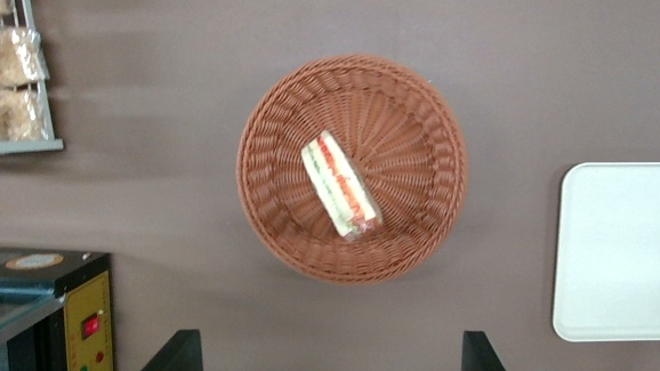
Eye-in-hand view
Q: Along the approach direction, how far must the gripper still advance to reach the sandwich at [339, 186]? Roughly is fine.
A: Approx. 0.37 m
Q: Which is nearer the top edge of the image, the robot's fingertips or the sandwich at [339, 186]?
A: The sandwich at [339, 186]
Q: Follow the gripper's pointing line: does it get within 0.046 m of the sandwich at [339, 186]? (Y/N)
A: Y
